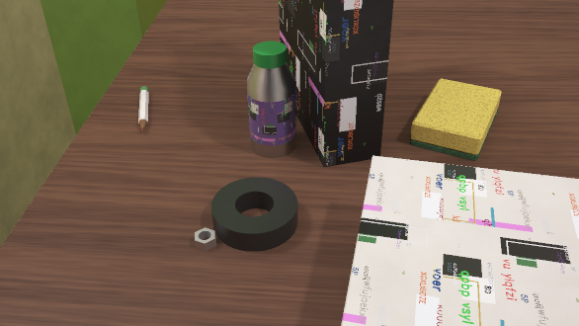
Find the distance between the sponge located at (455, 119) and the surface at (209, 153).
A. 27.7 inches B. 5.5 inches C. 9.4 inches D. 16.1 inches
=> C
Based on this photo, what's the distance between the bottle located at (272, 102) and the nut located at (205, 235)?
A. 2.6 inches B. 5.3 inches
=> B
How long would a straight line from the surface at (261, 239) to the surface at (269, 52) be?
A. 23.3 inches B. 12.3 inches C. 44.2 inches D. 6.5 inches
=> D
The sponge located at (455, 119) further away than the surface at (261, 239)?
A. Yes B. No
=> A
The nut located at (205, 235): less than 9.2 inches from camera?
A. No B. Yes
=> A
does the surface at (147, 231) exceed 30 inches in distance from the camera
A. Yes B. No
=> B
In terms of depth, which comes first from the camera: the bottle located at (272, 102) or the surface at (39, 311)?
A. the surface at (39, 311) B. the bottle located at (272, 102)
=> A
